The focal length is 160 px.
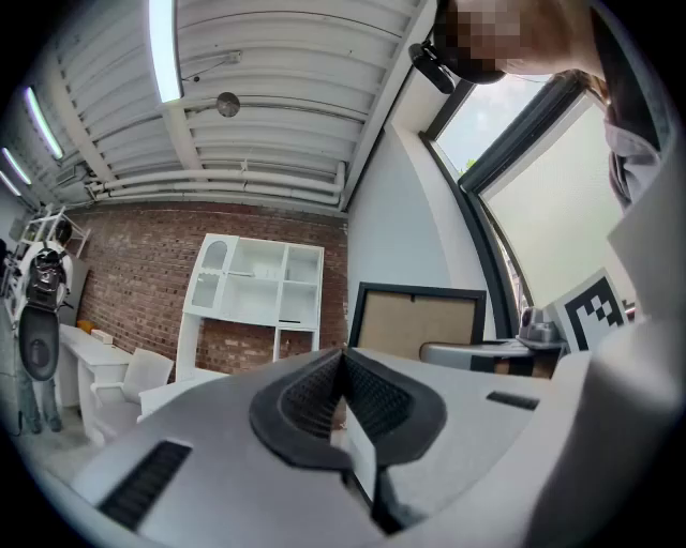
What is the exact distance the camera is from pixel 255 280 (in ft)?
3.75

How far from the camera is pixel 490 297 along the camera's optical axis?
49.0cm

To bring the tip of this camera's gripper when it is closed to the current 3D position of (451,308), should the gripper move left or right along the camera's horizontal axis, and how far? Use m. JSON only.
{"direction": "right", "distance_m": 0.106}

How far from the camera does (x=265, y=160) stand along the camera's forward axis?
1.46 m

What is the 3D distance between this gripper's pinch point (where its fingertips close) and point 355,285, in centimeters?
131.0

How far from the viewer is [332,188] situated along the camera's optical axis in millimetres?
1455

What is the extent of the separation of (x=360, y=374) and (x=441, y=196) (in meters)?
0.86

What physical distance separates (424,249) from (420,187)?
30.8cm

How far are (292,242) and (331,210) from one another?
57.0cm

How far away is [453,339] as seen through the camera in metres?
0.14

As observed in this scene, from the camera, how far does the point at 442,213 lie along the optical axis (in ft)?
1.99

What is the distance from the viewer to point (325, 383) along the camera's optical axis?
0.09 m

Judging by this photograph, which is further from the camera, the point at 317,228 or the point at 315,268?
the point at 317,228

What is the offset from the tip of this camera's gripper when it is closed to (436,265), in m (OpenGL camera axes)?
(0.340, 0.076, -0.440)

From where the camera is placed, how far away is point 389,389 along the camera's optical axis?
65 millimetres

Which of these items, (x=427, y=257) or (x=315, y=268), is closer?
(x=427, y=257)

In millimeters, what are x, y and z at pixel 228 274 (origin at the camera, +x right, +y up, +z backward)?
(-827, -19, -1040)

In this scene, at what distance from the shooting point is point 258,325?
4.093 ft

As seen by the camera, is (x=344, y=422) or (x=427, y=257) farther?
(x=344, y=422)

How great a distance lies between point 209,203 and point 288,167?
103.5 centimetres

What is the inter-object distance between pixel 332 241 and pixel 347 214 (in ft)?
1.44

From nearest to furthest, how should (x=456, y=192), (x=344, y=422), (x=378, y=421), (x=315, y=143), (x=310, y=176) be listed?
(x=378, y=421) → (x=456, y=192) → (x=344, y=422) → (x=315, y=143) → (x=310, y=176)

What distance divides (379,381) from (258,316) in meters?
1.38

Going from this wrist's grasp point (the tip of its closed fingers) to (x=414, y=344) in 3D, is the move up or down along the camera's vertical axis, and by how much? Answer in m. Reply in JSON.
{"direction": "down", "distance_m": 0.025}

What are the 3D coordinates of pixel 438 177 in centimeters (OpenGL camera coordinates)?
(54.4, 53.7, -76.0)

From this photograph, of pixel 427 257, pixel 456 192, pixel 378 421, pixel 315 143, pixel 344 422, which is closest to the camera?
pixel 378 421

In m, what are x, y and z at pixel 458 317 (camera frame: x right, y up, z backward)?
(0.118, -0.047, -0.142)
